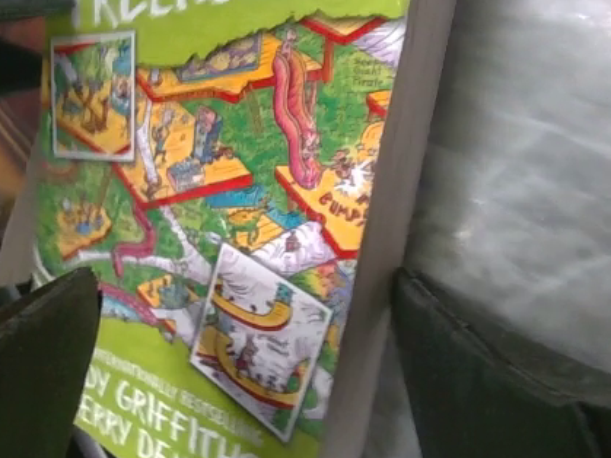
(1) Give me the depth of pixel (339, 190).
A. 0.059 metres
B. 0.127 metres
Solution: B.
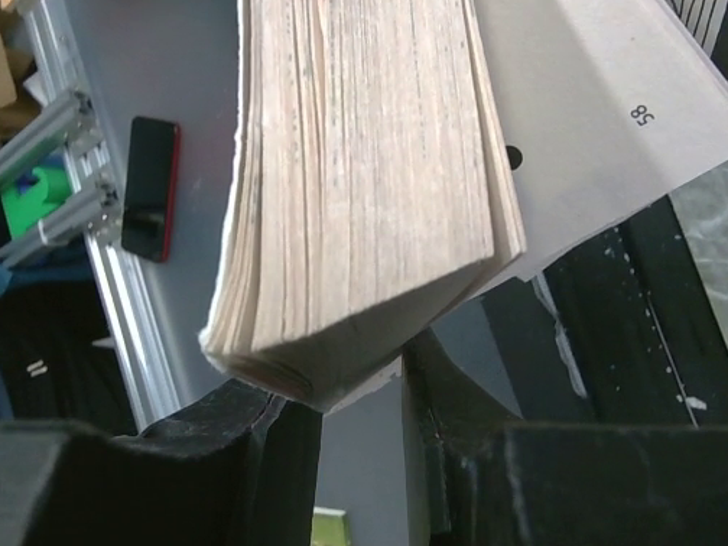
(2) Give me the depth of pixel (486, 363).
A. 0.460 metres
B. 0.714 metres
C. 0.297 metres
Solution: A.
